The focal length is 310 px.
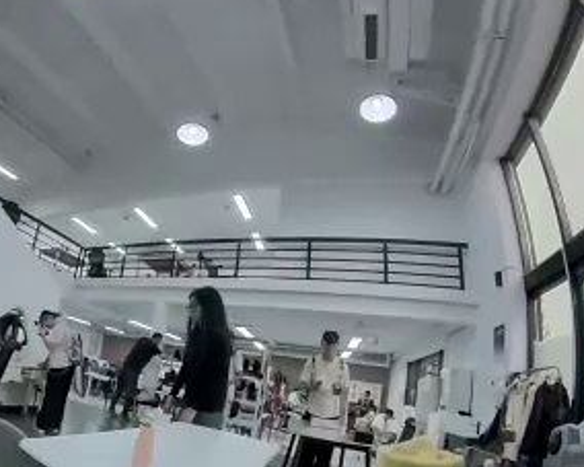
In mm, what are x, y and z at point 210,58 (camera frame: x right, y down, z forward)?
(-1074, -2908, 4998)

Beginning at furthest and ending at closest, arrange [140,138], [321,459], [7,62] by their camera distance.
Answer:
1. [140,138]
2. [7,62]
3. [321,459]

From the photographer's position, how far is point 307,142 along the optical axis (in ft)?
20.93

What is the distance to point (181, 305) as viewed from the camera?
17.717 ft

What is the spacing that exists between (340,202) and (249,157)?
6.335 ft

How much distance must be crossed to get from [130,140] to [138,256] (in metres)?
2.45

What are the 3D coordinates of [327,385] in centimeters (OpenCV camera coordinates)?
(48.4, 158.9, 326.7)

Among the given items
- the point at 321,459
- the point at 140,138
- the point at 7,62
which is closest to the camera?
the point at 321,459

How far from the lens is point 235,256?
588.8 cm

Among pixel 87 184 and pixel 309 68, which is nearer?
pixel 309 68

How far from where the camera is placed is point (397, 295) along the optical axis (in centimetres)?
513.7

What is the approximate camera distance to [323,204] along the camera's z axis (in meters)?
6.54

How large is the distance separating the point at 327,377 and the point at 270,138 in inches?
182.13

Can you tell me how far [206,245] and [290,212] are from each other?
180.8 cm

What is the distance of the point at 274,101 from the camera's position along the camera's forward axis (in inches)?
227.21

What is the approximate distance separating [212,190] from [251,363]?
3572 mm

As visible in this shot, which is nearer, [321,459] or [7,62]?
[321,459]

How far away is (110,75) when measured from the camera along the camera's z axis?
484.8cm

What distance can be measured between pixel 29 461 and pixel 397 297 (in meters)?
5.21

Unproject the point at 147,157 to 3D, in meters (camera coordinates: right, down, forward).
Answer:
(-2.898, -1.766, 6.267)

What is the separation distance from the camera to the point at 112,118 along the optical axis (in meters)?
5.50

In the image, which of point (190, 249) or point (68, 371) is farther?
point (190, 249)

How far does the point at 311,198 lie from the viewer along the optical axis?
6.59 metres
